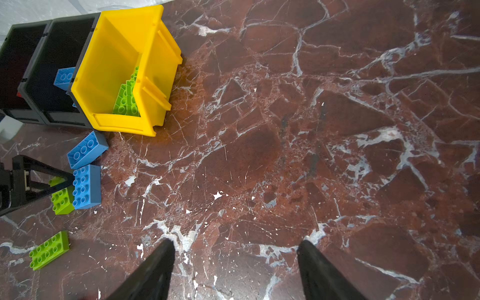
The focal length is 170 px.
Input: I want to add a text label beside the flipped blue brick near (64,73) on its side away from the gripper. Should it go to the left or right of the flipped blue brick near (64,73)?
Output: left
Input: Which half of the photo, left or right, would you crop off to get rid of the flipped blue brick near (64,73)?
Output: left
